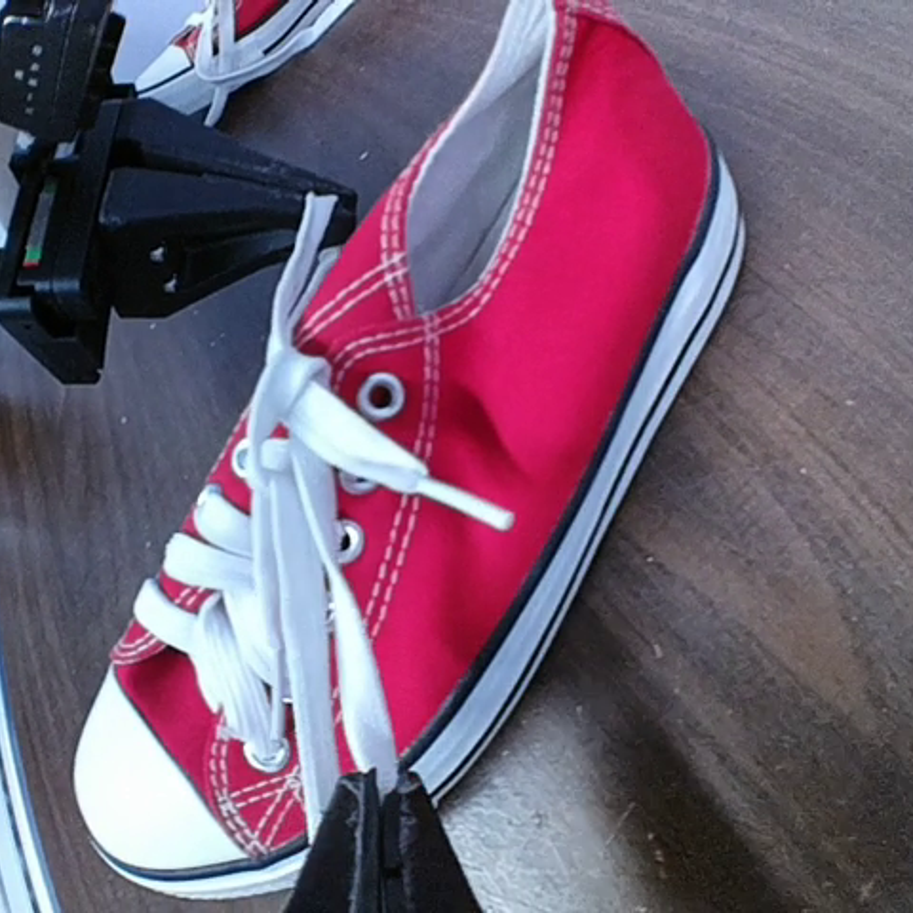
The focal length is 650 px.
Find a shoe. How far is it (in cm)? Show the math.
Location: (419, 484)
Opposite edges: (257, 384), (592, 557)
Size in pixels = √((592 - 257)² + (557 - 384)²) = 377 px
Physical size ≈ 7.8 cm
Depth = focal length × physical size / size in pixels = 650 × 7.8 / 377 = 13.4 cm
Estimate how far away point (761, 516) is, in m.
0.12
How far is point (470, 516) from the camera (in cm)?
12.7
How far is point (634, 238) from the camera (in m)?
0.12
